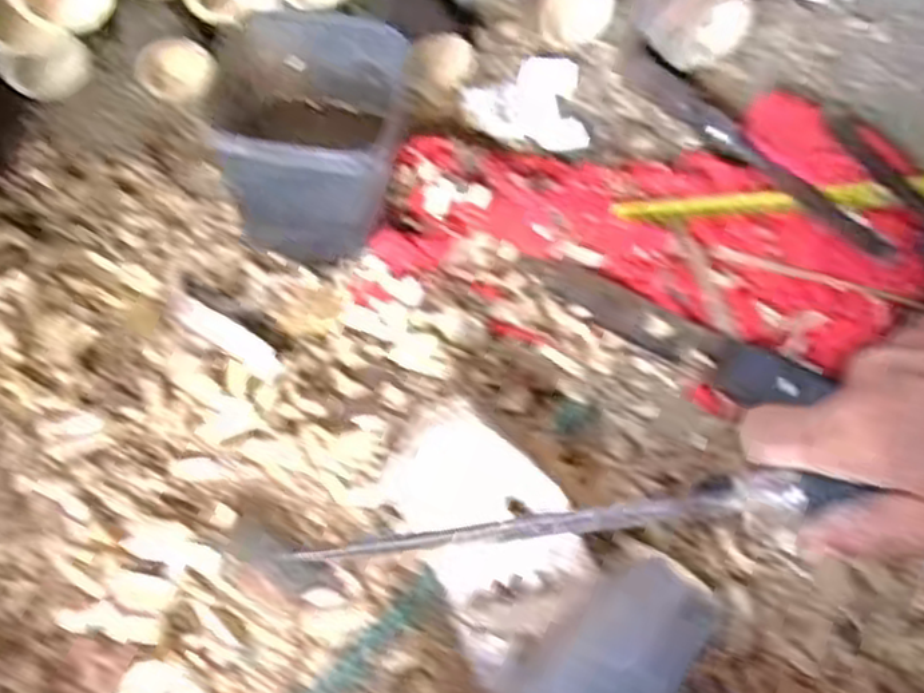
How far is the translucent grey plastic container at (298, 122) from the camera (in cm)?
62.6
